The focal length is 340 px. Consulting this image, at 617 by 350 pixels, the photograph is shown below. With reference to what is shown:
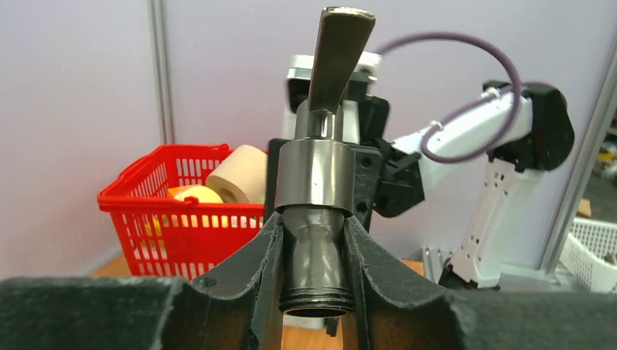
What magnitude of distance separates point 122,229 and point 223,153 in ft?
1.014

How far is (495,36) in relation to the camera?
68.7 centimetres

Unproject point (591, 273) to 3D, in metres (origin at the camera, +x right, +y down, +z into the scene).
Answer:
(0.619, 0.216, 0.705)

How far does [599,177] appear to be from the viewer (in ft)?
12.294

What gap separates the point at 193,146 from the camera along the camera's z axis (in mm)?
802

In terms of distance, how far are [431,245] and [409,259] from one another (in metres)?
0.072

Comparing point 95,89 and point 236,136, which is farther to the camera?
point 236,136

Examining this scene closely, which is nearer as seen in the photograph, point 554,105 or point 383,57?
point 554,105

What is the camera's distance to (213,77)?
0.868m

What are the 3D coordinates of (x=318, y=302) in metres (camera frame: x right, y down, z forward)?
(0.003, 0.038, 0.099)

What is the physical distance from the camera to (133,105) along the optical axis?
2.681 ft

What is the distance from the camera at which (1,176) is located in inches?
21.96

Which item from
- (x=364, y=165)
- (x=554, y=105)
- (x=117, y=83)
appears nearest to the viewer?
(x=364, y=165)

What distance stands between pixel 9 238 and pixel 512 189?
2.687 feet

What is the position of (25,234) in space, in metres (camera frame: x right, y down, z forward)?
(-0.508, 0.106, 0.605)

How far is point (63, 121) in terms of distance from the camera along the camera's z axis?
25.56 inches

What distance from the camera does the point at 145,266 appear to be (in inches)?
23.28

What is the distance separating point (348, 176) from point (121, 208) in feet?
1.687

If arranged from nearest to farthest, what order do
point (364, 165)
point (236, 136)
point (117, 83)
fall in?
point (364, 165) → point (117, 83) → point (236, 136)

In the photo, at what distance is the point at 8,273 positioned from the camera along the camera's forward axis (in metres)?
0.596

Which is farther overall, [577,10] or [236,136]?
[236,136]

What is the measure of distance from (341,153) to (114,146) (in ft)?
2.647

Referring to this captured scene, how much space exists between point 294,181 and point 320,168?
1.0 centimetres
